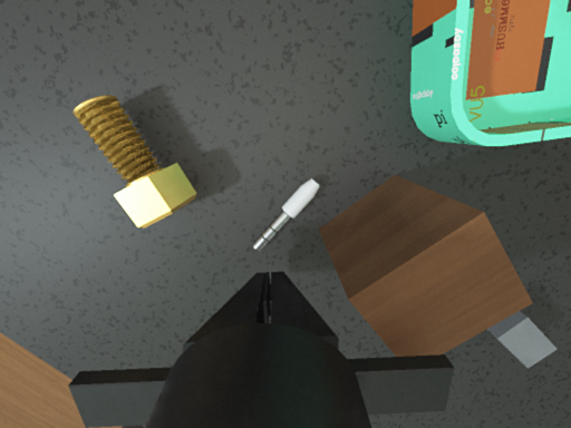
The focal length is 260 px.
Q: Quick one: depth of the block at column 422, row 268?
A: Somewhere near 93mm.
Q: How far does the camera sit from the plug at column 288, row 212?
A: Roughly 146mm.
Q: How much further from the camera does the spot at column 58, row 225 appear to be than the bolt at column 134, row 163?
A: Roughly 31mm.
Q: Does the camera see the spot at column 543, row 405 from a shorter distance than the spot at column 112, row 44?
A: no
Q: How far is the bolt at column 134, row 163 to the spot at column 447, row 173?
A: Looks like 168mm.
